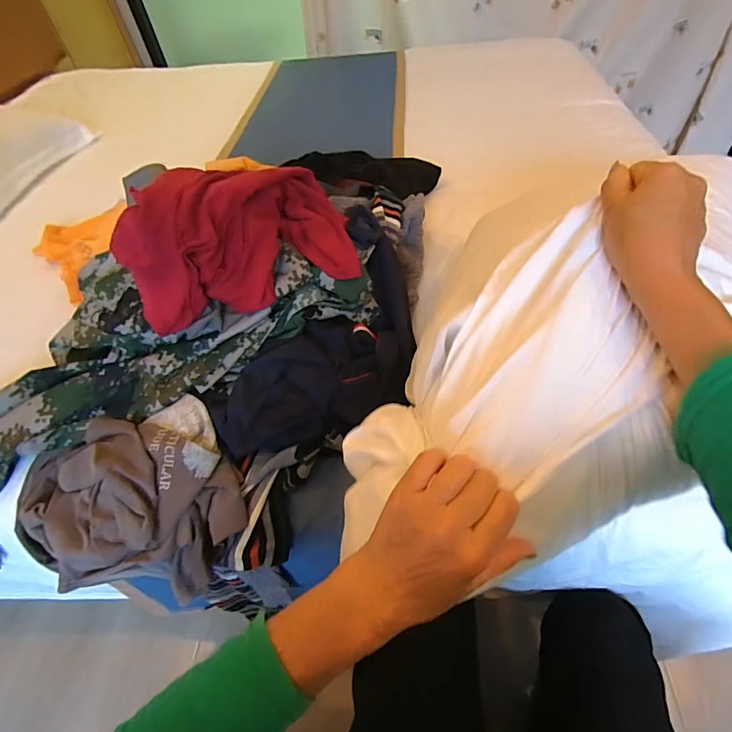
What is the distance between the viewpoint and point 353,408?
52.9cm

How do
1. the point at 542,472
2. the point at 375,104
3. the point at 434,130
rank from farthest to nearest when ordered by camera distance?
the point at 375,104 > the point at 434,130 > the point at 542,472

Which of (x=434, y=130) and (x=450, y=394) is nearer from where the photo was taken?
(x=450, y=394)

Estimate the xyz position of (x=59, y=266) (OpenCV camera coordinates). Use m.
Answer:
(-0.634, -0.203, 0.881)

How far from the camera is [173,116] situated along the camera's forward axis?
142.5cm

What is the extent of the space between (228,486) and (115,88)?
168.0 cm

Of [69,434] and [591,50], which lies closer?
[69,434]

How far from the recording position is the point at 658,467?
0.305 metres

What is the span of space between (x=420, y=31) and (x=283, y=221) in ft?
5.357

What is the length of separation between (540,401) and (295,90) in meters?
1.438

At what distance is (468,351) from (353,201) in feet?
1.324

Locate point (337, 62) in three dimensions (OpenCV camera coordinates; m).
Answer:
(-0.101, -1.101, 1.556)

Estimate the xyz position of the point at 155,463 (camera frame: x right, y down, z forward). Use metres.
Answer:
(-0.246, 0.116, 0.484)

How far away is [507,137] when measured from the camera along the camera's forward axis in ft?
3.350

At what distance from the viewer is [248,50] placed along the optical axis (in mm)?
2361

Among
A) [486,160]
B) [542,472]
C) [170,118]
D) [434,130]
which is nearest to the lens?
[542,472]

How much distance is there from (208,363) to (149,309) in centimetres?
9.7

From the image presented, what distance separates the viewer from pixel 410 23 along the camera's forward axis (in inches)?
65.49

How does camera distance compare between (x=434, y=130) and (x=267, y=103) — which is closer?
(x=434, y=130)

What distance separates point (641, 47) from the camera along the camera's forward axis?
154.3 centimetres

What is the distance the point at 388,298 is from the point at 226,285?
0.709 ft

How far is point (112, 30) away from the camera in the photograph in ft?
6.898

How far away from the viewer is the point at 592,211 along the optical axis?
367mm
